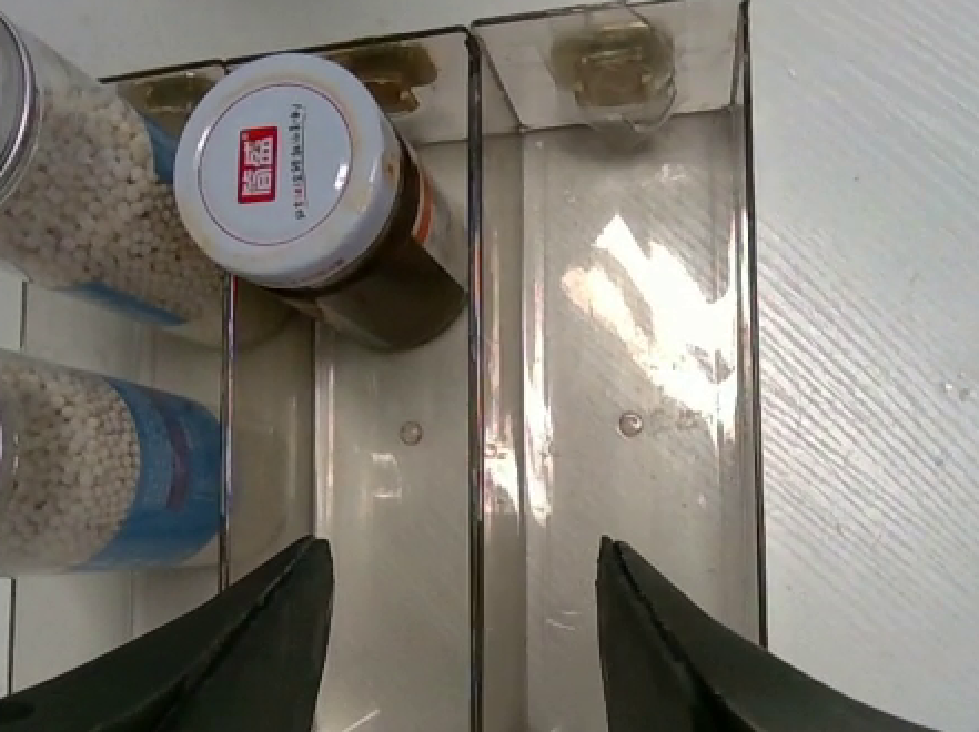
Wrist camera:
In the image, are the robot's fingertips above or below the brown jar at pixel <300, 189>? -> below
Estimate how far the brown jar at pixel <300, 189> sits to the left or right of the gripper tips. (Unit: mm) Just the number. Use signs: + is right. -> -46
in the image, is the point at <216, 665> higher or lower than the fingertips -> lower
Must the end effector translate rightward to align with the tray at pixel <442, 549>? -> nope
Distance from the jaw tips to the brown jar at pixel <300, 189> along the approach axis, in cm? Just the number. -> 11.5
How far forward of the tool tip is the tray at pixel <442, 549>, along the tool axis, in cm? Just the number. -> 9.1
